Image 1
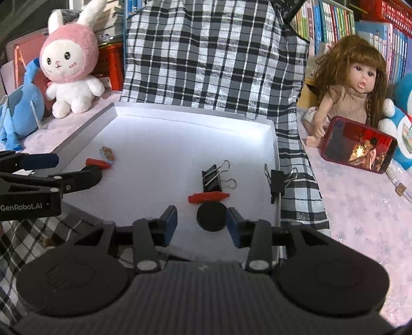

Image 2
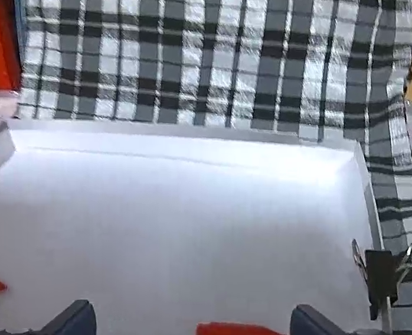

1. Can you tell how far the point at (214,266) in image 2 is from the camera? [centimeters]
25.8cm
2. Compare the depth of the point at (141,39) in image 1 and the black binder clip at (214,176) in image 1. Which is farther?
the point at (141,39) in image 1
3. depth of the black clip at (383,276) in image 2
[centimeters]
20.8cm
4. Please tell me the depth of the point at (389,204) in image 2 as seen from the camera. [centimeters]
31.0cm
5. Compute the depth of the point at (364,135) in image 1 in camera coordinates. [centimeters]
23.9cm
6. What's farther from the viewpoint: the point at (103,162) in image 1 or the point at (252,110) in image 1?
the point at (252,110) in image 1
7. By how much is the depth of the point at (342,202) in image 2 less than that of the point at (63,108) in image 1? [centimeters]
6.9cm
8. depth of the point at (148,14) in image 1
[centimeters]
31.7cm
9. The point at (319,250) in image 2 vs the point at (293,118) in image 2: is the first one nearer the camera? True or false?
true
